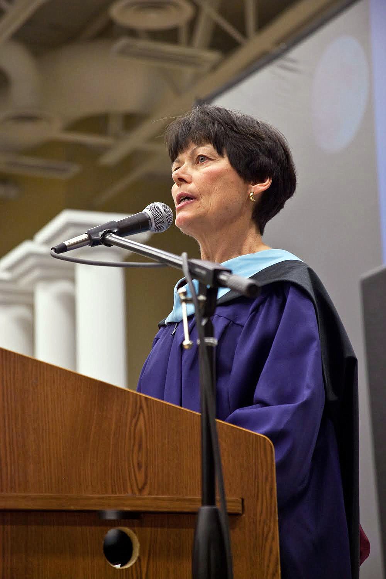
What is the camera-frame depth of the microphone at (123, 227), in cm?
350.2
